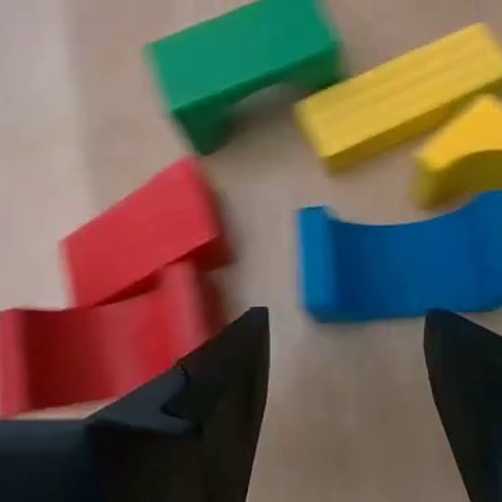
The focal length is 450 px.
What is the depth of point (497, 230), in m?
0.122
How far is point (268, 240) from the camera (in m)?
0.157
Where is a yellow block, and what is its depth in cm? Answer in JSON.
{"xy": [384, 105], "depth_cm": 15.2}
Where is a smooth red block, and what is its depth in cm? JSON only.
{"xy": [158, 229], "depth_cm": 14.1}
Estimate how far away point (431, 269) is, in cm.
13.6
